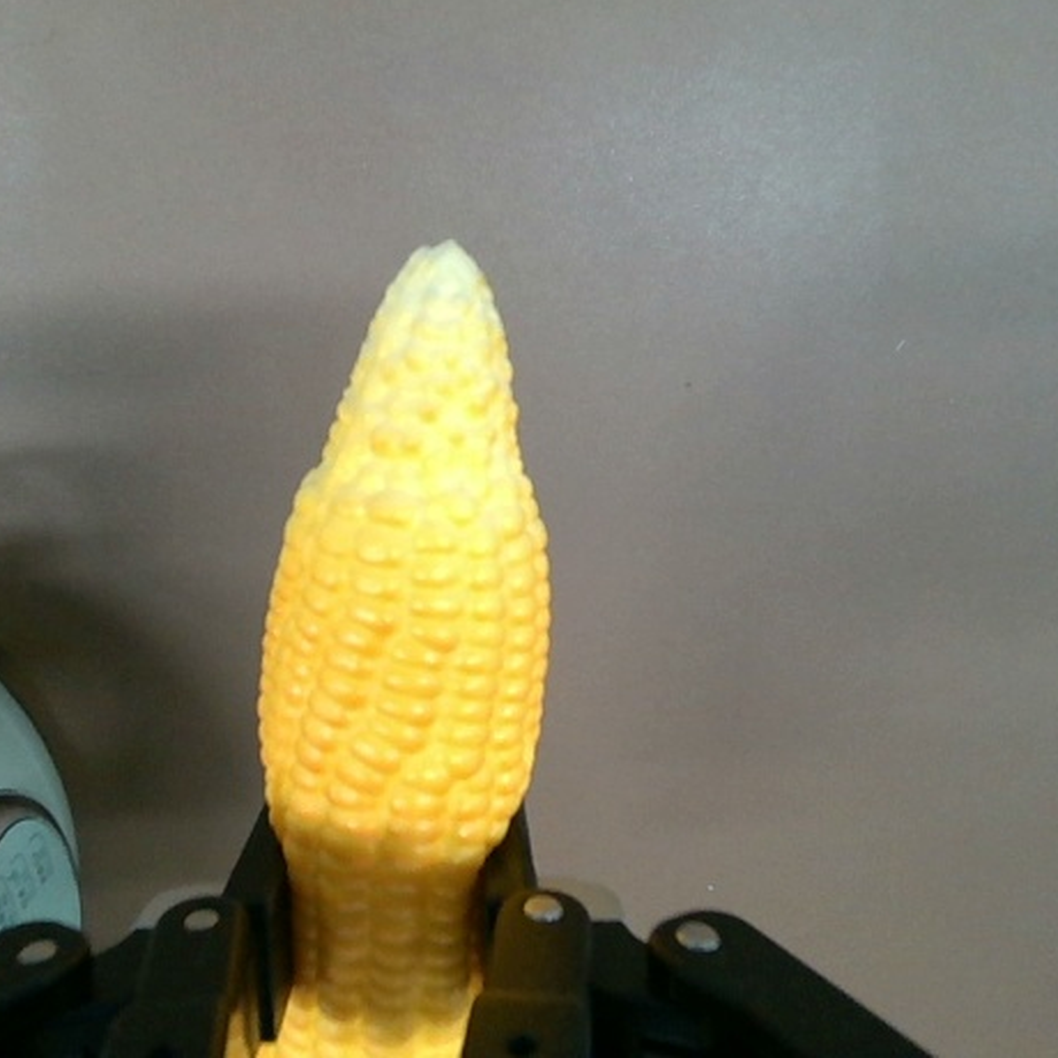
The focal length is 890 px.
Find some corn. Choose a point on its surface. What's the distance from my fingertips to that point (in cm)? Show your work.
Where the fingertips would meet: pixel (395, 833), depth ≈ 16.4 cm
Corn: pixel (410, 599), depth ≈ 11.7 cm
Ahead = object depth - fingertip depth = 11.7 - 16.4 = -4.7 cm
Right of the fingertips ≈ 0.5 cm
Down from the fingertips ≈ -4.8 cm
Distance = √(ahead² + right² + down²) = √((-4.7)² + 0.5² + (-4.8)²) = 6.7 cm
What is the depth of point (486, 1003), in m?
0.09
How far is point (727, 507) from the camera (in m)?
0.34
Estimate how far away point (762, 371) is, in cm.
32.8
